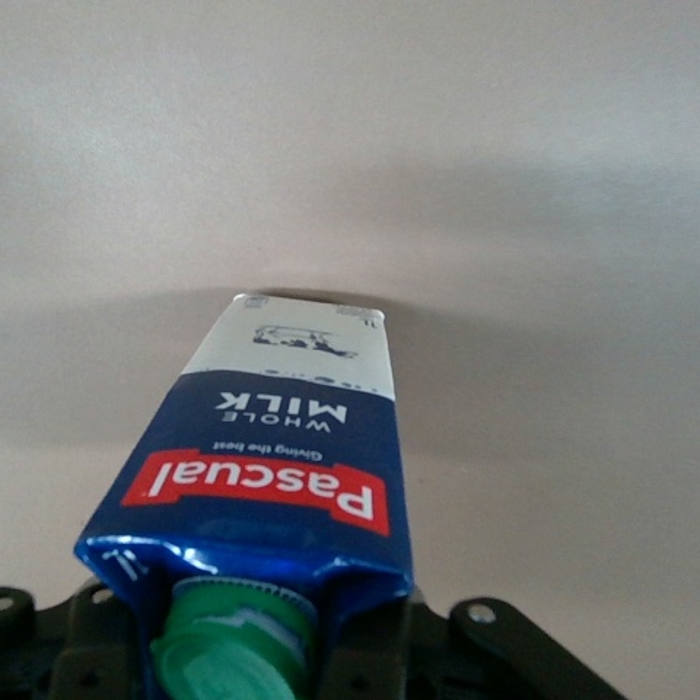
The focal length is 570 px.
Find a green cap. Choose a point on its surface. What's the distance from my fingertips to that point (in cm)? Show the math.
Where the fingertips would meet: at (263, 569), depth: about 16.4 cm
Green cap: at (238, 640), depth: about 9.8 cm
Ahead = object depth - fingertip depth = 9.8 - 16.4 = -6.6 cm
Right of the fingertips: about 0.0 cm
Down from the fingertips: about -1.3 cm
Straight-line distance = sqrt(ahead^2 + right^2 + down^2) = sqrt((-6.6)^2 + 0.0^2 + (-1.3)^2) = 6.7 cm
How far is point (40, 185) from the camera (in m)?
0.295
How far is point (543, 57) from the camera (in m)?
0.269
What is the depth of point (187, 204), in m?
0.296
